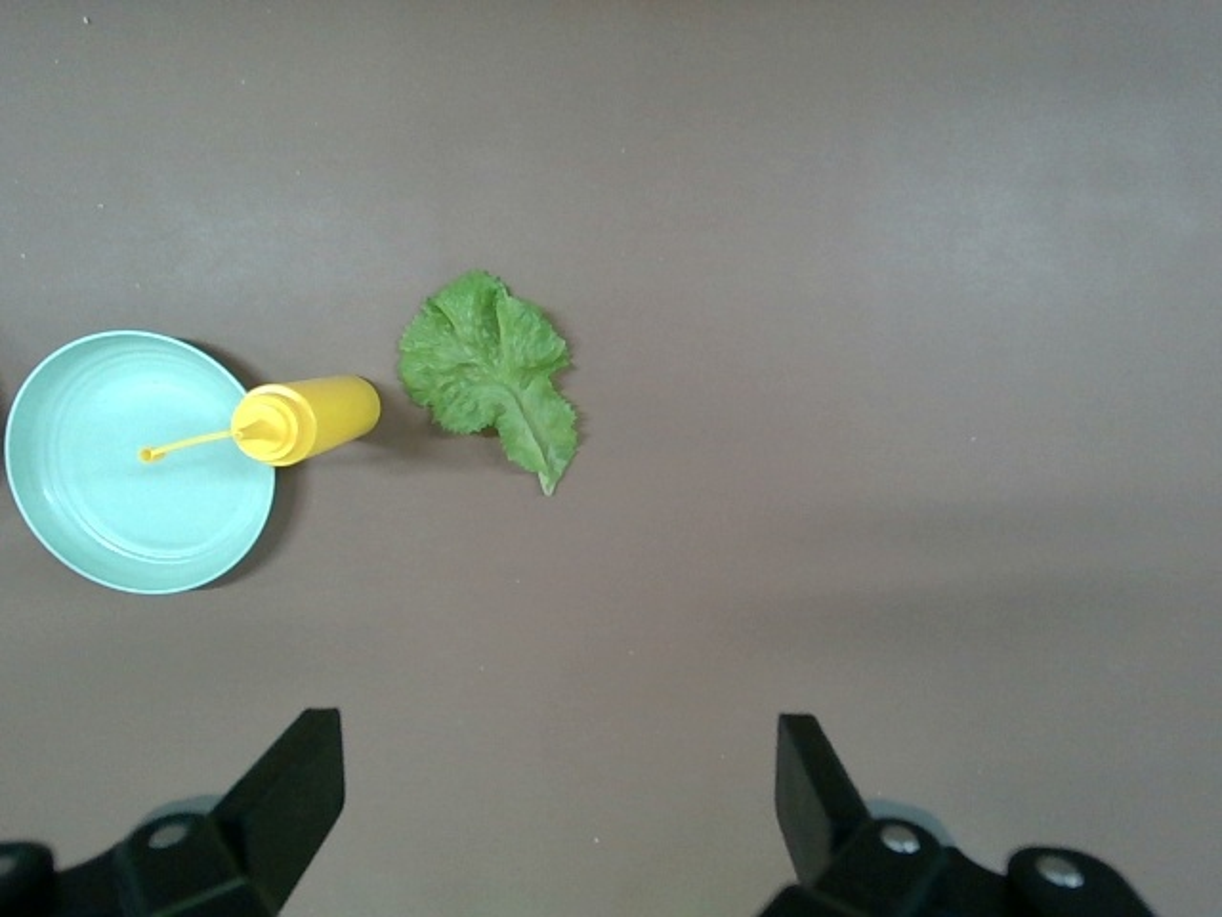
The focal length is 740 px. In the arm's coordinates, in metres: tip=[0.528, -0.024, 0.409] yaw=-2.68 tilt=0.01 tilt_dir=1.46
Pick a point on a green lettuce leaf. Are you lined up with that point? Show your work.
Green lettuce leaf: at (482, 352)
Where the gripper would land: (600, 472)
Error right in the picture: about -0.086 m
Error up in the picture: about 0.092 m
Picture right, in the arm's axes = (cos(yaw), sin(yaw)) = (cos(-2.68), sin(-2.68)) = (-0.895, -0.445)
Picture up, in the arm's axes = (-sin(yaw), cos(yaw)) = (0.445, -0.895)
Move = error right * picture right + error up * picture up = -0.086 * (-0.895, -0.445) + 0.092 * (0.445, -0.895) = (0.118, -0.044) m
Target = tip + move = (0.528, -0.024) + (0.118, -0.044) = (0.646, -0.068) m
Length of the move = sqrt(0.118^2 + (-0.044)^2) = 0.126 m
Lined up (within 0.02 m)? 0.126 >= 0.02, so no
